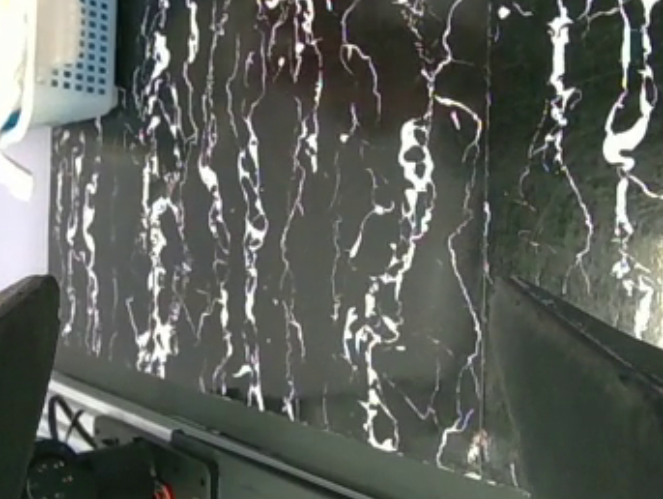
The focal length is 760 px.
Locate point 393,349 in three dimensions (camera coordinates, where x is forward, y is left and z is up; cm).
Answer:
(47.5, -3.7, -6.1)

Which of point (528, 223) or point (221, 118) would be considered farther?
point (221, 118)

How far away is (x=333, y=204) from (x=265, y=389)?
0.501ft

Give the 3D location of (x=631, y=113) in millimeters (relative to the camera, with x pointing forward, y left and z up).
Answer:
(364, -142, 65)

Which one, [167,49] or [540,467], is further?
[167,49]

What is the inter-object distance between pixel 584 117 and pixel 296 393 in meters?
0.275

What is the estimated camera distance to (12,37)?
24.89 inches

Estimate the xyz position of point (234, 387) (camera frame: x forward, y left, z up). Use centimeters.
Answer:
(59.3, 7.6, -10.7)

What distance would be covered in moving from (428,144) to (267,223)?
0.516 feet

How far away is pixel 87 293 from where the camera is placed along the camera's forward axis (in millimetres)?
775

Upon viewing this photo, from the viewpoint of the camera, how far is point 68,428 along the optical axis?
2.540 feet

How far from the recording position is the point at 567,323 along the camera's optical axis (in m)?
0.117

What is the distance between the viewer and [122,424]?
0.710 metres

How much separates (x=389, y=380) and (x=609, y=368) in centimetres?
38.2

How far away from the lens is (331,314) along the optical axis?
51.4cm

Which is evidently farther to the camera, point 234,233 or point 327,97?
point 234,233

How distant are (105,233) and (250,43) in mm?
277

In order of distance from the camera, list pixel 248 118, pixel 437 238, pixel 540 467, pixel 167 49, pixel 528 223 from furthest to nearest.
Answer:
pixel 167 49 → pixel 248 118 → pixel 437 238 → pixel 528 223 → pixel 540 467

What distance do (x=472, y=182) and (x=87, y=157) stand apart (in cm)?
48.6

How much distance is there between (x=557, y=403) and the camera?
119 millimetres

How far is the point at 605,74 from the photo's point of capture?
0.372 m

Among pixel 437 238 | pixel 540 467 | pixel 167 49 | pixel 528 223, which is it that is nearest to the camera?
pixel 540 467

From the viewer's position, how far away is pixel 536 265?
0.402 meters
